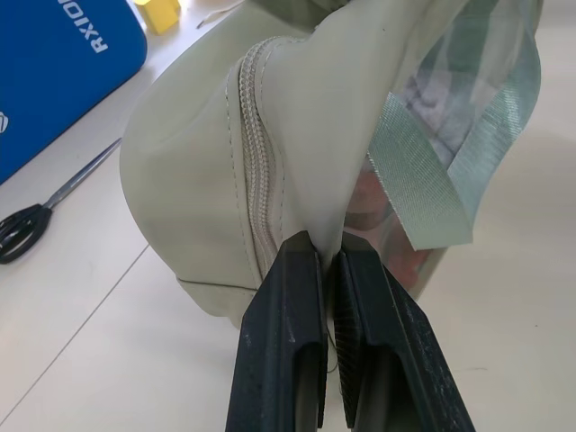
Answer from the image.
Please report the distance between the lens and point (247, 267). Close to 12.8 centimeters.
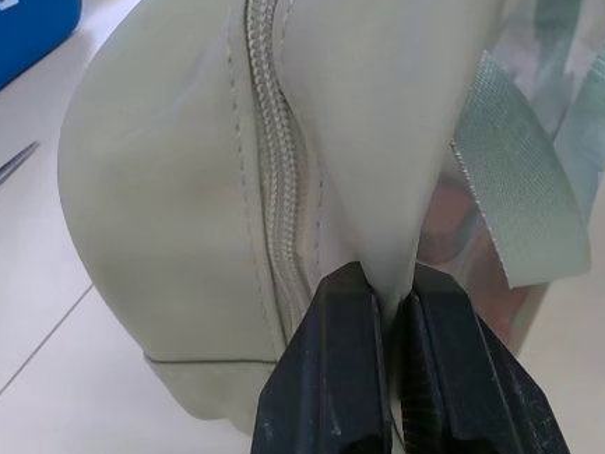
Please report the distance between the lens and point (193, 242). Close to 11.6 centimeters.
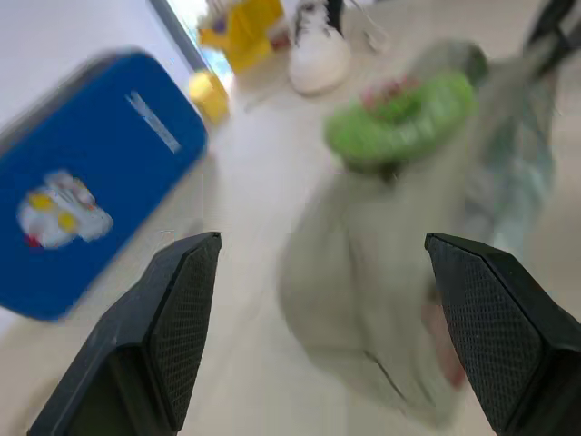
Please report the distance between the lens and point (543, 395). Close to 6.1 centimeters.
